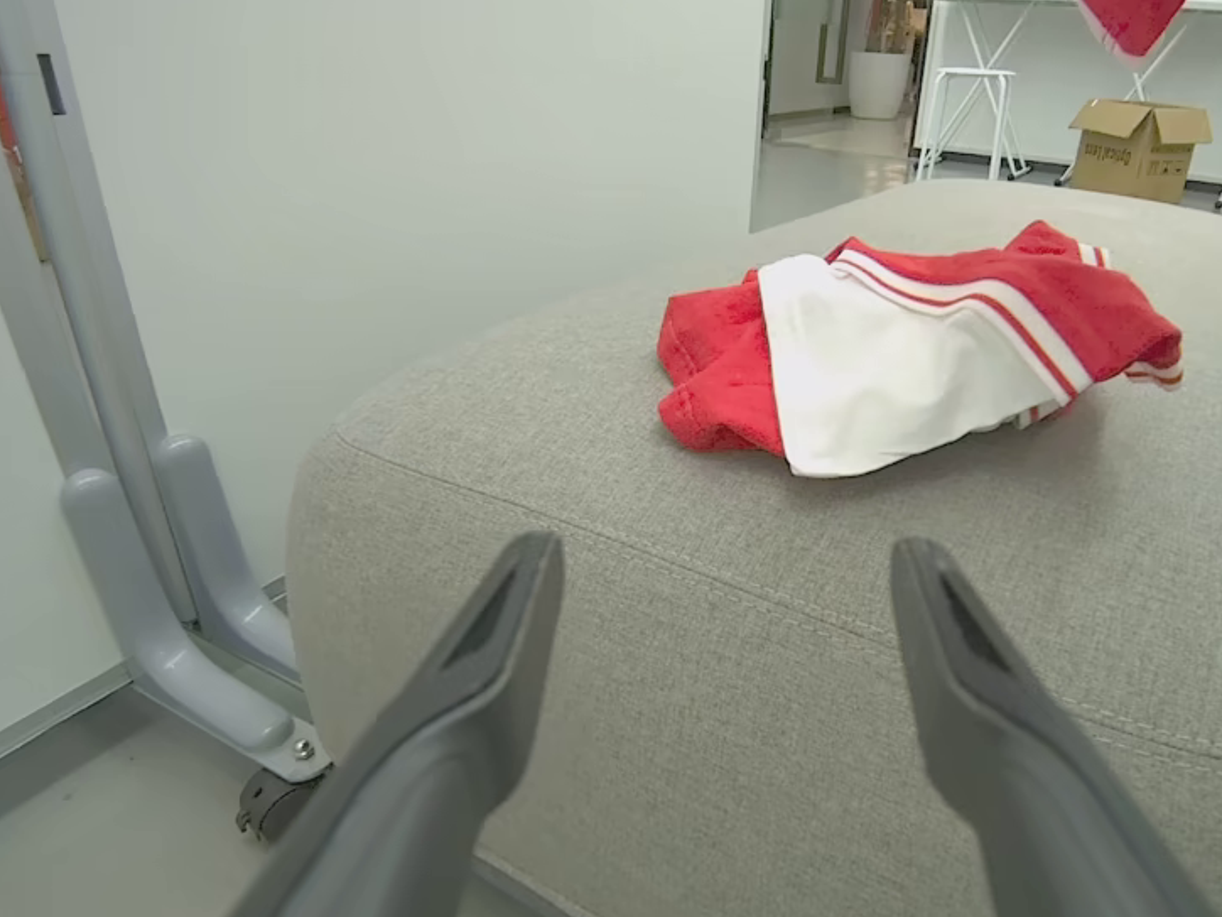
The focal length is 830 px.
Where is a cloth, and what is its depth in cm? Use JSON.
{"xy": [876, 352], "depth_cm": 37.0}
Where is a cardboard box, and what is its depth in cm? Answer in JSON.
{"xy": [1131, 152], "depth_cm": 280.7}
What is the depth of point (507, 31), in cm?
79.7
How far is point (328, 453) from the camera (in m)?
0.452
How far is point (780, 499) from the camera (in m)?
0.356
